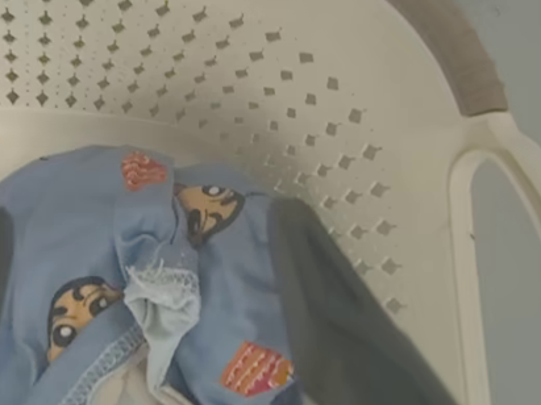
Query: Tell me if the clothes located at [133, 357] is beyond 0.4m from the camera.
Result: no
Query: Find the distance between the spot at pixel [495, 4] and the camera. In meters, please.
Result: 0.360
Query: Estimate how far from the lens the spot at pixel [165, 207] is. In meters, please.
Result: 0.212
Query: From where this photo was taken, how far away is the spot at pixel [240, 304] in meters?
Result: 0.209
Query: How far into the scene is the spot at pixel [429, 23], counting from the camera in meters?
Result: 0.180
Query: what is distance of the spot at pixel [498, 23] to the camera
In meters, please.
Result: 0.358
